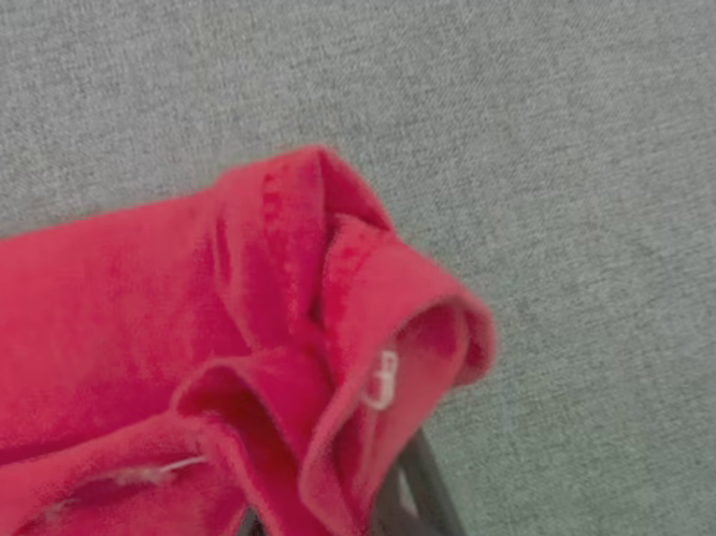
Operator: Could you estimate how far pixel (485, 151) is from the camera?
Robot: ~16.0 cm.
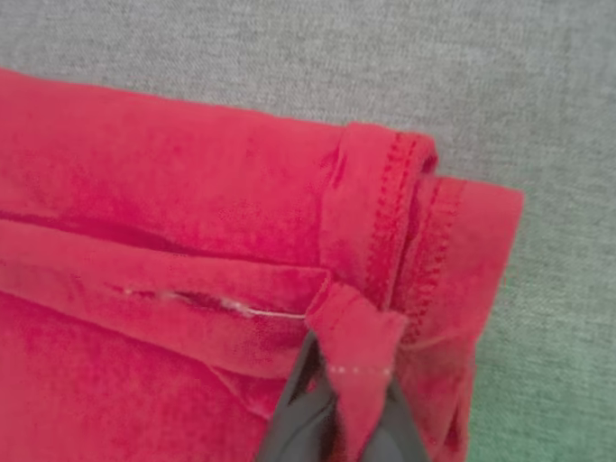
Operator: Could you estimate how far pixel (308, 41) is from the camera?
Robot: ~13.1 cm.
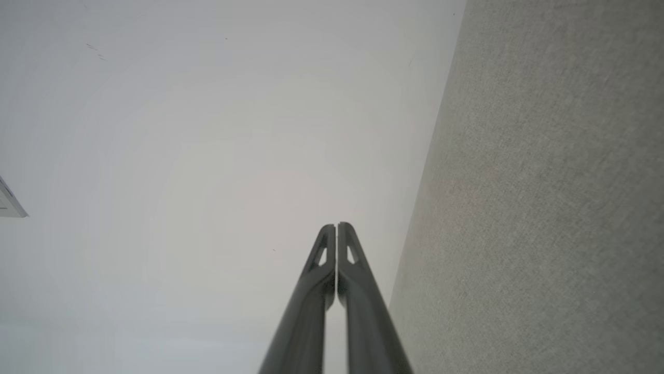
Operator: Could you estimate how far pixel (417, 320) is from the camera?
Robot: ~41.4 cm.
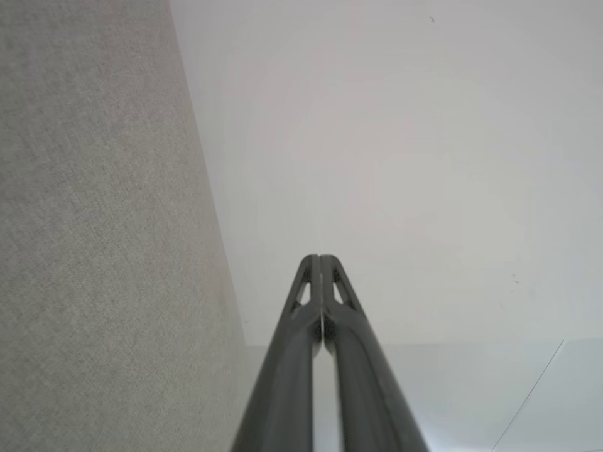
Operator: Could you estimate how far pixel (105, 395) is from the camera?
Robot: ~20.9 cm.
